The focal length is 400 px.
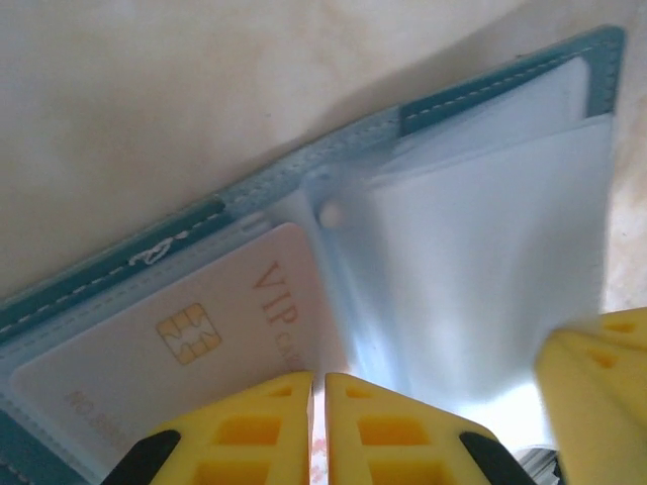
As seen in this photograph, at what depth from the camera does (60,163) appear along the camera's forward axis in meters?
0.060

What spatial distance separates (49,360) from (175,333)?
21 millimetres

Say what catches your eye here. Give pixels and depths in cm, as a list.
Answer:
- pale credit card (183,349): 7.5 cm

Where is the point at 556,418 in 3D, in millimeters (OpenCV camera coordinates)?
(56, 40, 91)

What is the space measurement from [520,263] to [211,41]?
8.9cm

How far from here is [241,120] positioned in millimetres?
73

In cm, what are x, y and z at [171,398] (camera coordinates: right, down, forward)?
(-2.9, 3.0, 7.9)

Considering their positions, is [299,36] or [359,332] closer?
[299,36]

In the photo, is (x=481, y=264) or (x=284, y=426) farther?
(x=481, y=264)

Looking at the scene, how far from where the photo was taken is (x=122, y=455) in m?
0.079

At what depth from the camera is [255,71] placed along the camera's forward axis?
0.232ft

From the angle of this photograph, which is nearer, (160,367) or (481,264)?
(160,367)

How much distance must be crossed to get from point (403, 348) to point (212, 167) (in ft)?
0.206

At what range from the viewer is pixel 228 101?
0.070 m

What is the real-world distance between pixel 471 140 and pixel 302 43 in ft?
0.131

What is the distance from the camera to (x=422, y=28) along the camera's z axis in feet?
0.282

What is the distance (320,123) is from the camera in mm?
81

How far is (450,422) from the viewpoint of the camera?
66mm
